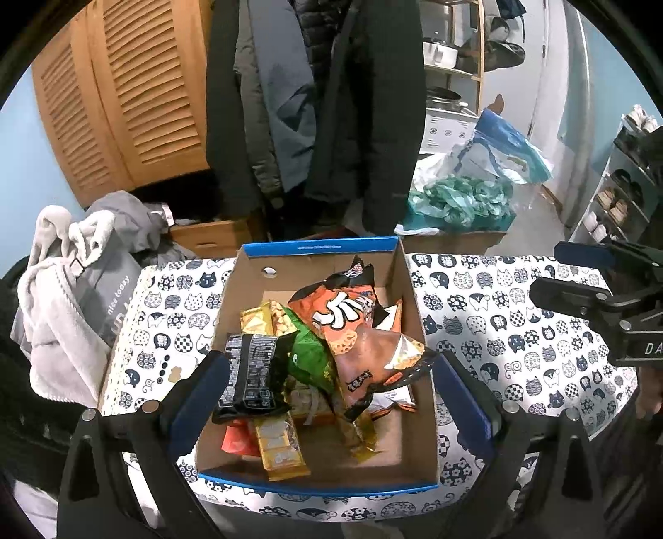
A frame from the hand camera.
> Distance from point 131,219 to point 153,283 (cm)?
31.4 cm
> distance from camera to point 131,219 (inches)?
22.5 in
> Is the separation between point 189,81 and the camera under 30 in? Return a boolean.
true
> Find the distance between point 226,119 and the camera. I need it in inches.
18.5 in
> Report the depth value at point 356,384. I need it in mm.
214 mm
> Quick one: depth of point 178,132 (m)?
0.527 m
